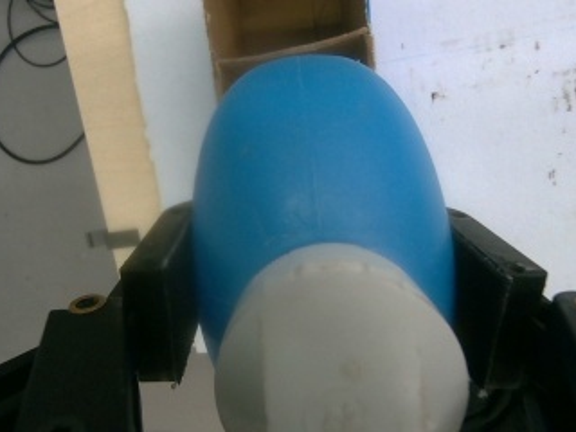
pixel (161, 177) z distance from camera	17 inches
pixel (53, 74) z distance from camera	43 inches
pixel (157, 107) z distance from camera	17 inches
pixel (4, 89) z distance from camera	44 inches
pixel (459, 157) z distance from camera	16 inches
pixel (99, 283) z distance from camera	48 inches
